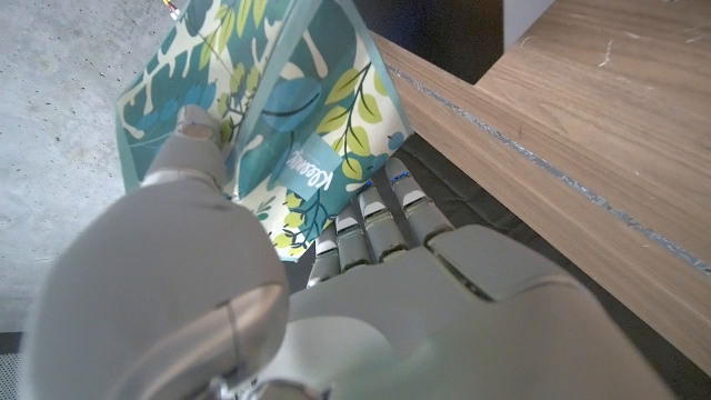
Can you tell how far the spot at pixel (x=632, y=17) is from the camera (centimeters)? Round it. 14 cm.
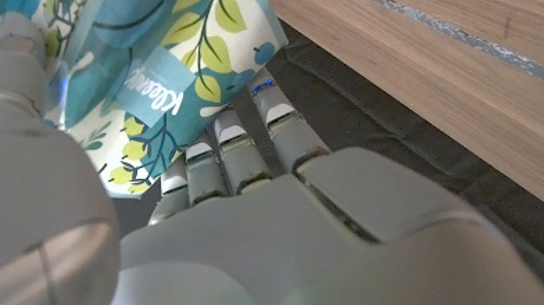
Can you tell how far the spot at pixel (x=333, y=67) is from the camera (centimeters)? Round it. 68 cm.
